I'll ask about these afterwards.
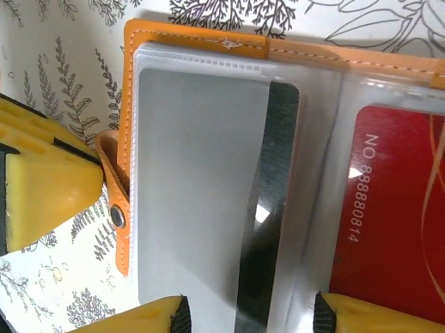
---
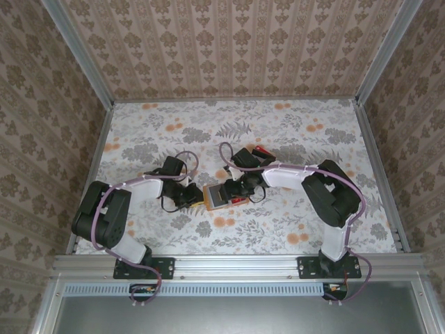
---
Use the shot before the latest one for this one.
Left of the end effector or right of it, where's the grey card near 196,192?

Should be left.

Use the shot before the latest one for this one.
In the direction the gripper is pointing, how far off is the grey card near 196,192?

About 2.0 centimeters, forward only.

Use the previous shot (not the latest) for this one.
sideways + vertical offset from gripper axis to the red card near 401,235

Slide 3.2 centimeters to the right and 3.0 centimeters up.

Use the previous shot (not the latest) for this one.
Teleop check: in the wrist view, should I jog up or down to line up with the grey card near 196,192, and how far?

About 2.7 centimeters up.

